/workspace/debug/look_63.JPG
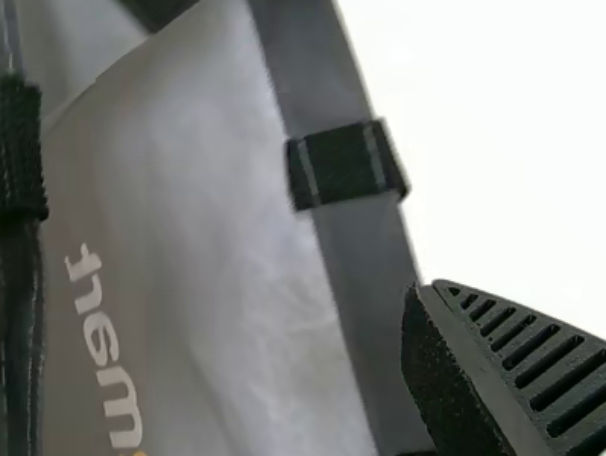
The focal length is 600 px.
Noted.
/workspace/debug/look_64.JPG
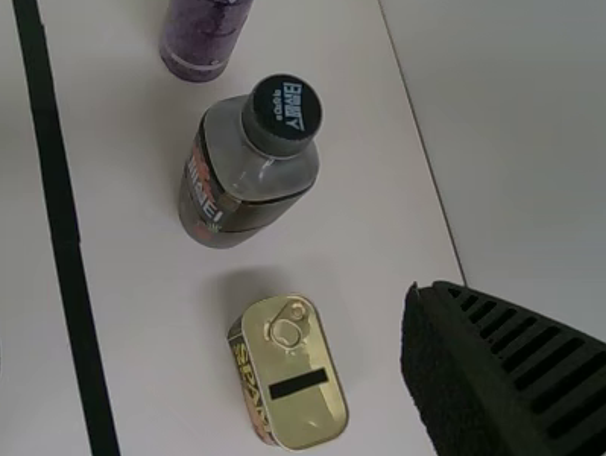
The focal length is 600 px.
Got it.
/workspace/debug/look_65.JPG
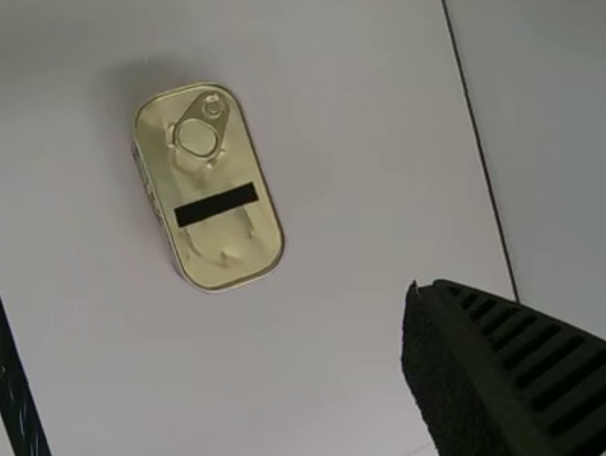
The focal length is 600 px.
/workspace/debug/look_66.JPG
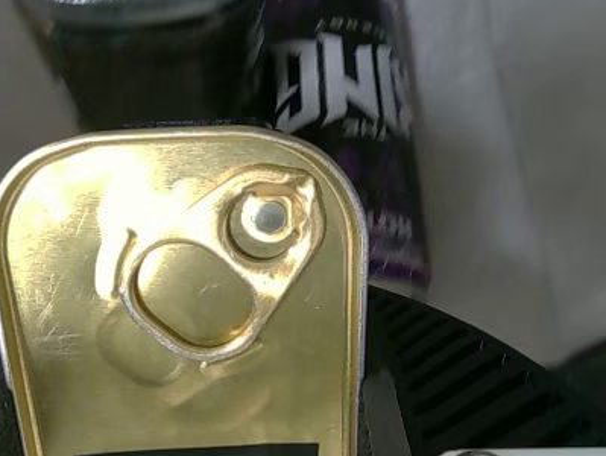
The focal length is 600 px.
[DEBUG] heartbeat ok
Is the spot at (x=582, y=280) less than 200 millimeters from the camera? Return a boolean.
False
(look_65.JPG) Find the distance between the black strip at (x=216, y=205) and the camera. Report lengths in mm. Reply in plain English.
The image puts the black strip at (x=216, y=205) at a depth of 295 millimeters.
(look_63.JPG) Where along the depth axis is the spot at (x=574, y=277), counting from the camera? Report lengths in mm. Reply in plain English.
Along the camera's viewing axis, the spot at (x=574, y=277) is 549 millimeters out.
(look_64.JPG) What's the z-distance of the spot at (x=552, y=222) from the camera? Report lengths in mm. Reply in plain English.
The estimated depth of the spot at (x=552, y=222) from the camera is 434 millimeters.
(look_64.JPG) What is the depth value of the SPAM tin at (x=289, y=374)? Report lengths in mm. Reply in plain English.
Seen from the camera, the SPAM tin at (x=289, y=374) lies at a depth of 390 millimeters.
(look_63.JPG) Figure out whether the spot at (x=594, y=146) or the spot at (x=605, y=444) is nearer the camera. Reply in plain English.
Of the spot at (x=605, y=444) and the spot at (x=594, y=146), the one in front from the camera's view is the spot at (x=605, y=444).
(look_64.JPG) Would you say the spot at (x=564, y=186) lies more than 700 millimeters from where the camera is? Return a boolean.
False
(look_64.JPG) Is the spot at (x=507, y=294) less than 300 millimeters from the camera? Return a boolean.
False
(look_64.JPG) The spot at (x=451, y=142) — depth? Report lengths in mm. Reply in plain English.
The range from the camera to the spot at (x=451, y=142) is 514 millimeters.
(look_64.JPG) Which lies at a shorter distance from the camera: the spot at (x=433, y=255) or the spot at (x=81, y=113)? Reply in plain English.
Of the spot at (x=433, y=255) and the spot at (x=81, y=113), the one in front from the camera's view is the spot at (x=81, y=113).
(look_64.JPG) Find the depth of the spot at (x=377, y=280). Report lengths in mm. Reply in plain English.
The spot at (x=377, y=280) appears at a camera distance of 487 millimeters.
